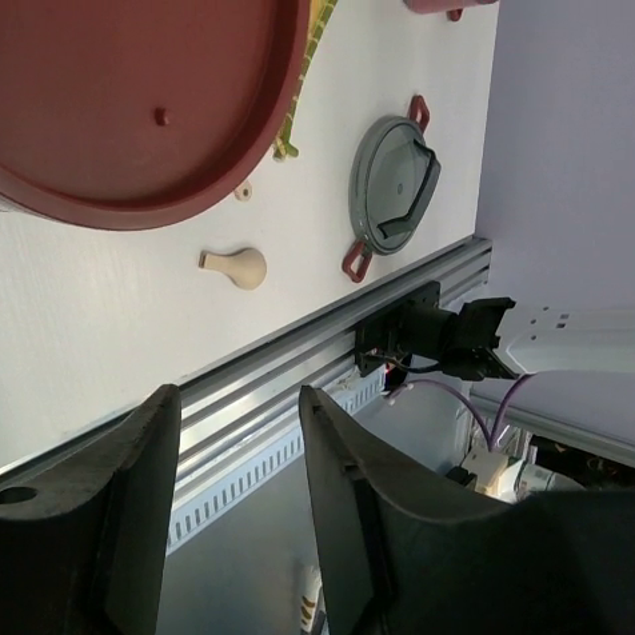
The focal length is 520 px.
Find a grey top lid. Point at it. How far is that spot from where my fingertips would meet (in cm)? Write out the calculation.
Where the fingertips would meet: pixel (243, 392), depth ≈ 14.9 cm
Grey top lid: pixel (398, 170), depth ≈ 55.3 cm
Ahead = object depth - fingertip depth = 55.3 - 14.9 = 40.4 cm
Right of the fingertips ≈ 16.0 cm
Down from the fingertips ≈ -18.5 cm
Total distance = √(ahead² + right² + down²) = √(40.4² + 16.0² + (-18.5)²) = 47.2 cm
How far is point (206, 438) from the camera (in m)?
0.442
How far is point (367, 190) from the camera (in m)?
0.516
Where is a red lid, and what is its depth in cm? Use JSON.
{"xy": [107, 114], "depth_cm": 14.1}
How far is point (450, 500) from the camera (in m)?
0.066
